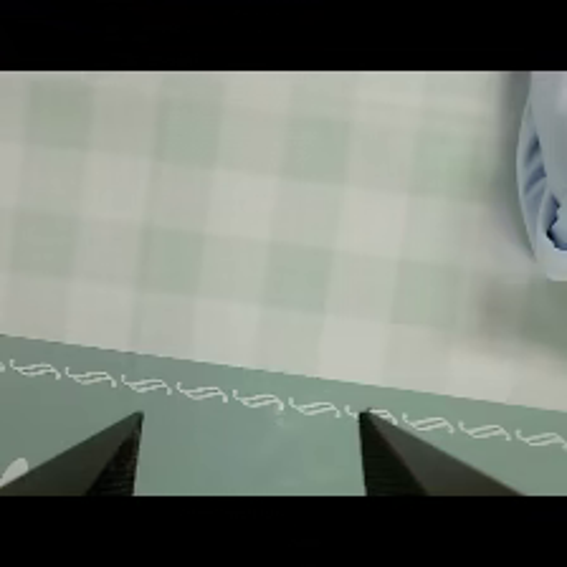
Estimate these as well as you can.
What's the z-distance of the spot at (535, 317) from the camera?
35.5 cm

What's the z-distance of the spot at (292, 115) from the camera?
35.0 cm

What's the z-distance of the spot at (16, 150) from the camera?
34.9 cm

